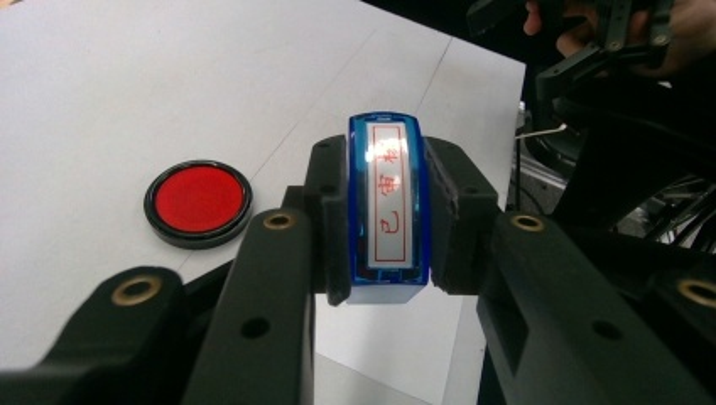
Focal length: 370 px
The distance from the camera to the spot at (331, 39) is 427 mm.
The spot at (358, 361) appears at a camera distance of 219 mm.
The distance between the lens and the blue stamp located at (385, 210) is 93 mm.
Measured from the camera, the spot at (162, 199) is 243 mm away.
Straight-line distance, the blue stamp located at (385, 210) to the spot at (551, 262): 40 mm.
